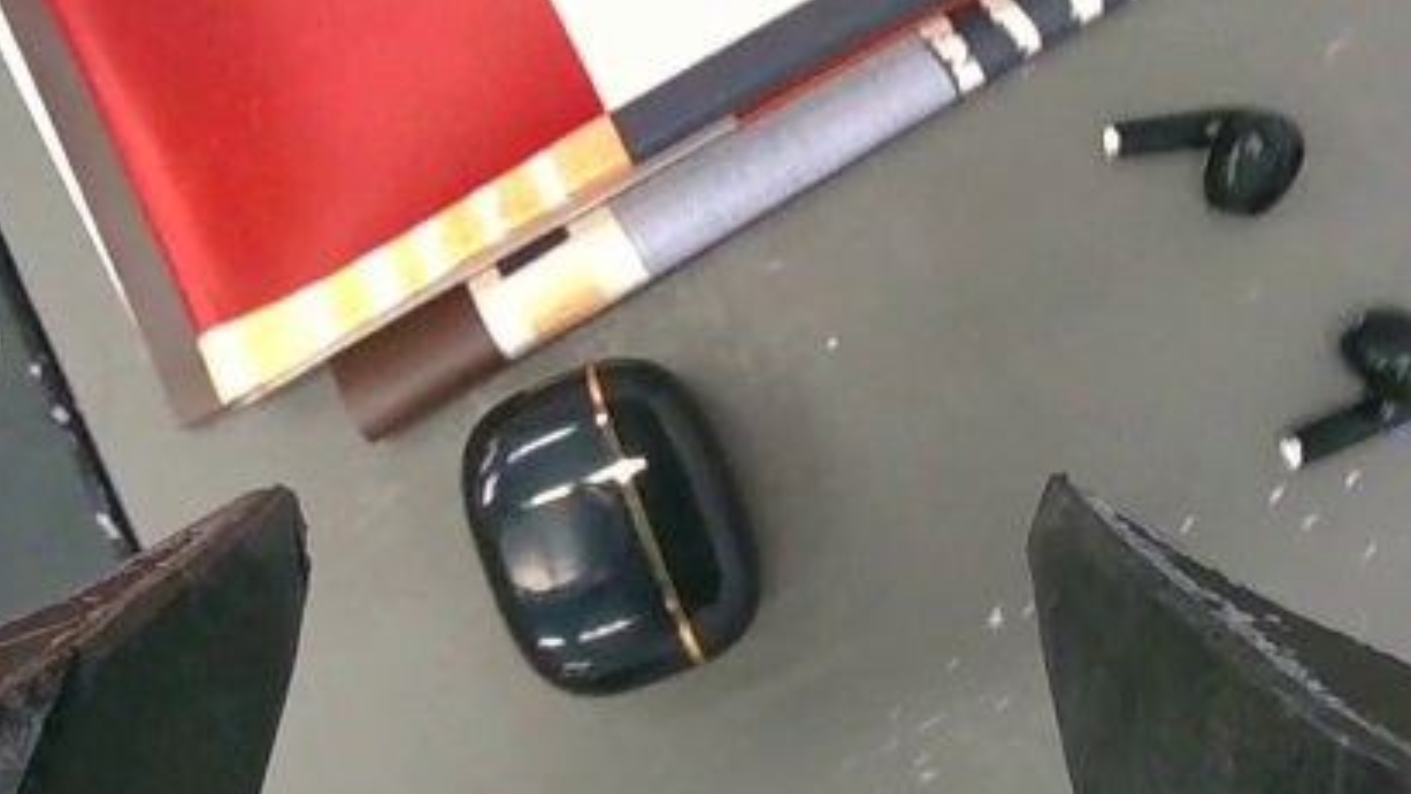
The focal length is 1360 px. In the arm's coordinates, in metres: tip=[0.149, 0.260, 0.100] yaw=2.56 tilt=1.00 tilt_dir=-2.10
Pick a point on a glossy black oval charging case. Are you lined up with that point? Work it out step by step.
Glossy black oval charging case: at (608, 523)
Going straight down, the gripper lands at: (714, 522)
Error right in the picture ~ -0.017 m
Error up in the picture ~ 0.000 m
Picture right, in the arm's axes = (cos(yaw), sin(yaw)) = (cos(2.56), sin(2.56)) = (-0.836, 0.549)
Picture up, in the arm's axes = (-sin(yaw), cos(yaw)) = (-0.549, -0.836)
Move = error right * picture right + error up * picture up = -0.017 * (-0.836, 0.549) + 0.000 * (-0.549, -0.836) = (0.014, -0.009) m
New position = tip + move = (0.149, 0.260) + (0.014, -0.009) = (0.163, 0.251) m
Distance to move = sqrt(0.014**2 + (-0.009)**2) = 0.017 m
Lined up (within 0.02 m)? 0.017 < 0.02, so yes
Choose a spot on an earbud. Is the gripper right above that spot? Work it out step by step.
Earbud: at (1405, 364)
Going straight down, the gripper lands at: (714, 522)
Error right in the picture ~ 0.113 m
Error up in the picture ~ 0.025 m
Picture right, in the arm's axes = (cos(yaw), sin(yaw)) = (cos(2.56), sin(2.56)) = (-0.836, 0.549)
Picture up, in the arm's axes = (-sin(yaw), cos(yaw)) = (-0.549, -0.836)
Move = error right * picture right + error up * picture up = 0.113 * (-0.836, 0.549) + 0.025 * (-0.549, -0.836) = (-0.108, 0.041) m
New position = tip + move = (0.149, 0.260) + (-0.108, 0.041) = (0.041, 0.301) m
Distance to move = sqrt((-0.108)**2 + 0.041**2) = 0.116 m
Lined up (within 0.02 m)? 0.116 >= 0.02, so no
